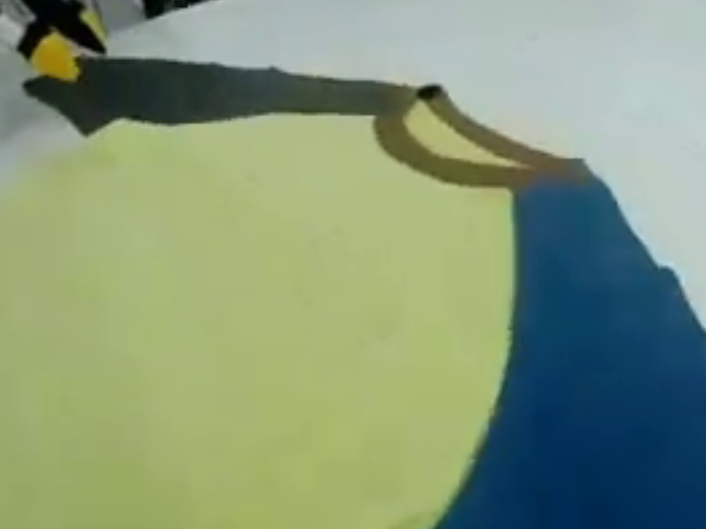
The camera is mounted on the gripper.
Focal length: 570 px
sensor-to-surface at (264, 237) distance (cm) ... 26
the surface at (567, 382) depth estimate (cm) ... 17
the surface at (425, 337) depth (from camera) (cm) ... 20
